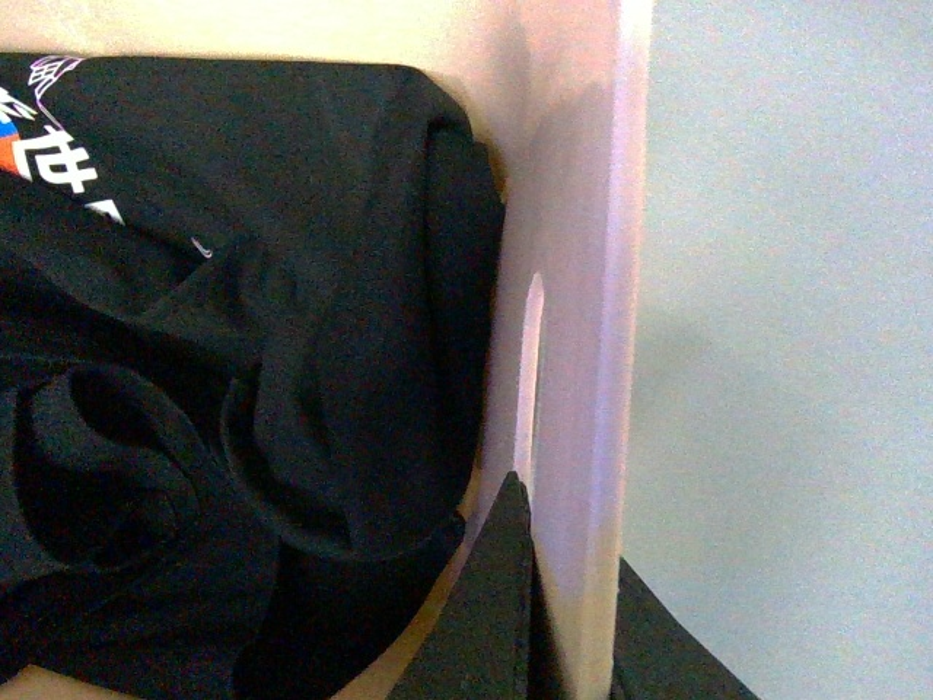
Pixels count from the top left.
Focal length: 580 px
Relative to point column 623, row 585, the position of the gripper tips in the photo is higher.
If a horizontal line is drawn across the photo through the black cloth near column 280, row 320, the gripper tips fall below it.
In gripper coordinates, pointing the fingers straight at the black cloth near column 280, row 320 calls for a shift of 0.077 m to the left and 0.025 m down.
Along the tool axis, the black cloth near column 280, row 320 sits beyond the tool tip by 0.116 m.
